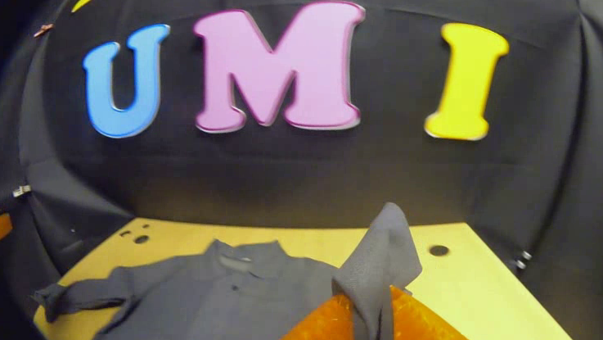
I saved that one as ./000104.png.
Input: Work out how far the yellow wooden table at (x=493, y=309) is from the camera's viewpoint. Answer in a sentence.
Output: Along the camera's viewing axis, the yellow wooden table at (x=493, y=309) is 12.7 inches out.
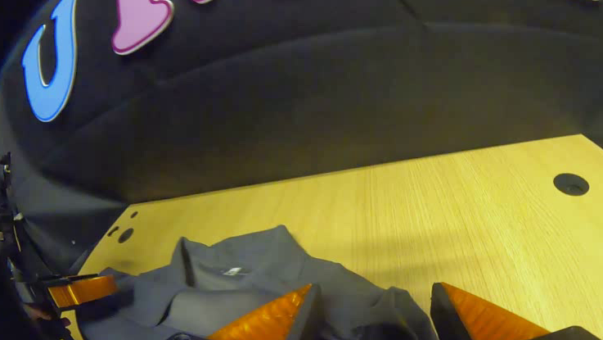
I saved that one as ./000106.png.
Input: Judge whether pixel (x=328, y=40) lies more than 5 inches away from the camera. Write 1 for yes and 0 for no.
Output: 1
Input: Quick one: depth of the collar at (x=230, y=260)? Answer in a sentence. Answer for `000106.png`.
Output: The collar at (x=230, y=260) appears at a camera distance of 12.3 inches.
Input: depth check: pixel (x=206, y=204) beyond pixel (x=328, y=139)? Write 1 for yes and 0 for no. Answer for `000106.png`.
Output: 1
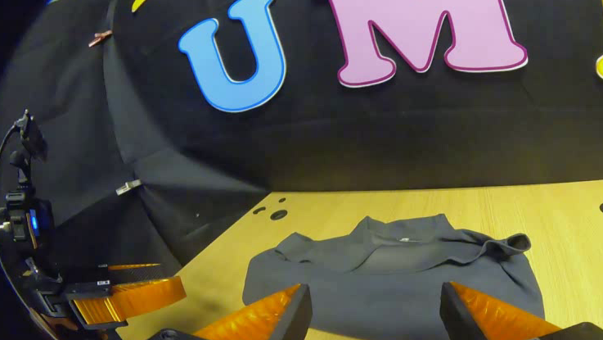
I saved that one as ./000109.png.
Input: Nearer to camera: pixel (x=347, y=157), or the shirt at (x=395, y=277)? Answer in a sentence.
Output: Pixel (x=347, y=157) and the shirt at (x=395, y=277) differ in depth, and the closer of them is the shirt at (x=395, y=277).
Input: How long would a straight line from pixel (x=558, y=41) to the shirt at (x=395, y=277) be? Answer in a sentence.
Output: The distance from pixel (x=558, y=41) to the shirt at (x=395, y=277) is 22.8 inches.
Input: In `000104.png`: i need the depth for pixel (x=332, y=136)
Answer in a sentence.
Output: In camera coordinates, pixel (x=332, y=136) has a depth of 22.5 inches.
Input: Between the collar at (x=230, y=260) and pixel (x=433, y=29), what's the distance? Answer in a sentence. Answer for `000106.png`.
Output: As the crow flies, the collar at (x=230, y=260) to pixel (x=433, y=29) is 15.7 inches.
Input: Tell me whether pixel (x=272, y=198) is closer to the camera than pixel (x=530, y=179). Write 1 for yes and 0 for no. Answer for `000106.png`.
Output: 0
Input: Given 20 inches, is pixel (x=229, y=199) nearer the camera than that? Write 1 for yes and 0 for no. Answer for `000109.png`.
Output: 0
